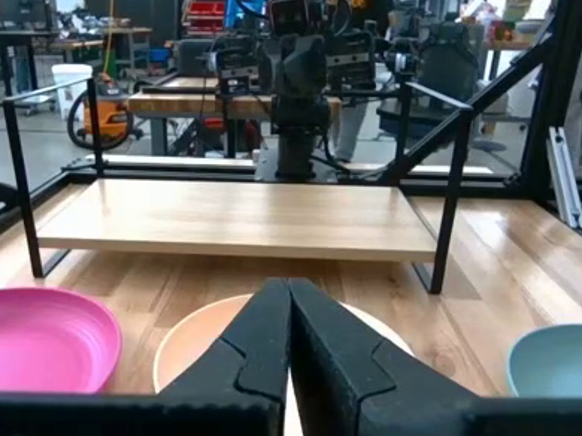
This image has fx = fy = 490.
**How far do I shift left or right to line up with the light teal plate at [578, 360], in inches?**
It comes to 10 in to the right.

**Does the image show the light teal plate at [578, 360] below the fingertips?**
Yes.

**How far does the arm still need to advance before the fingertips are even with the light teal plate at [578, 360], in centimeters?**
About 22 cm along the axis.

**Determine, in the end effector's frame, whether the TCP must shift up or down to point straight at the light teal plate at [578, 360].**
The gripper should go down.

